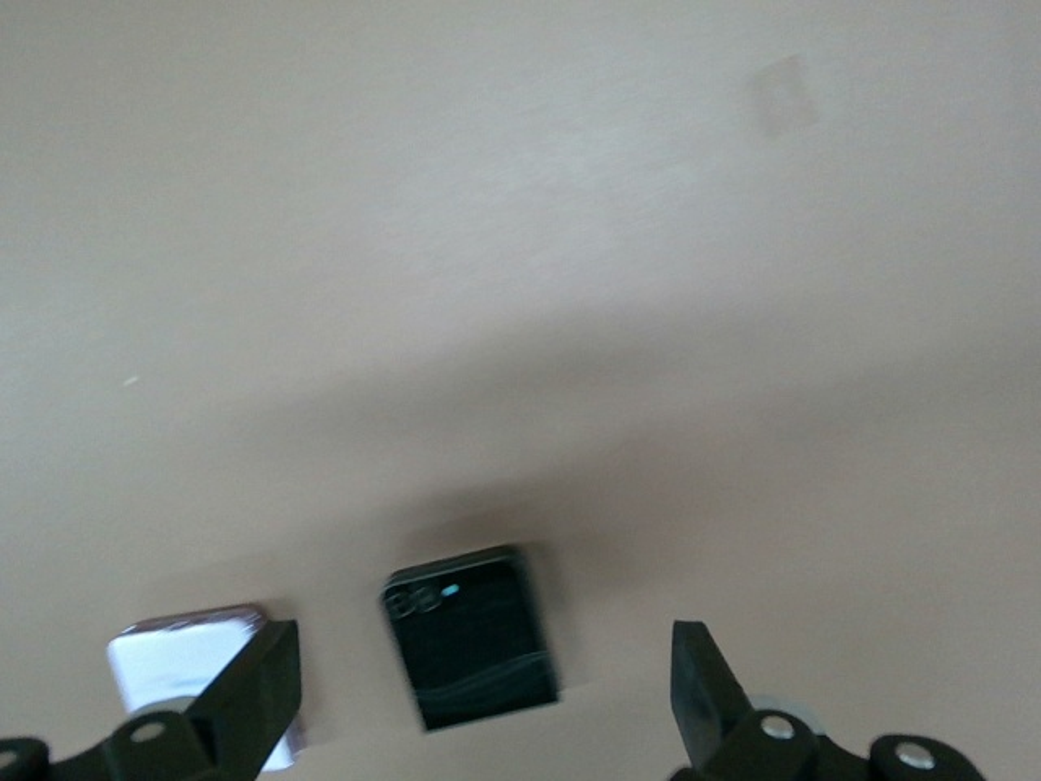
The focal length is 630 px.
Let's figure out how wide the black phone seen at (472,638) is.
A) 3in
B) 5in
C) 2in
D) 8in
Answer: A)
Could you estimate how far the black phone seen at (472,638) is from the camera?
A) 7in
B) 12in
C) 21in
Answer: B)
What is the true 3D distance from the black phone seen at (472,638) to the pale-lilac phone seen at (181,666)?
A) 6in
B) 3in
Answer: A)
